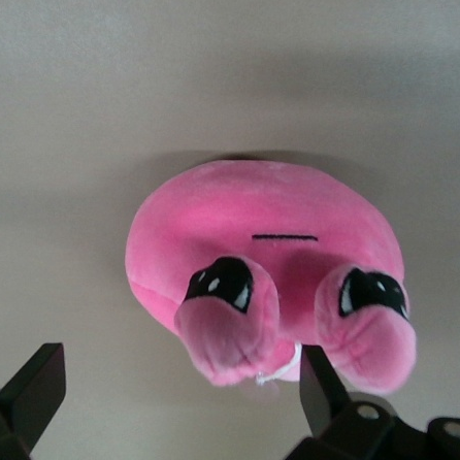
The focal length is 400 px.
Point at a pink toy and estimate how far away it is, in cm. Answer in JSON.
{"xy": [230, 282], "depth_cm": 18.0}
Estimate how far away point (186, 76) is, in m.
0.303
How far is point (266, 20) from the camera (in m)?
0.287
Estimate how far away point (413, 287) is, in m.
0.374
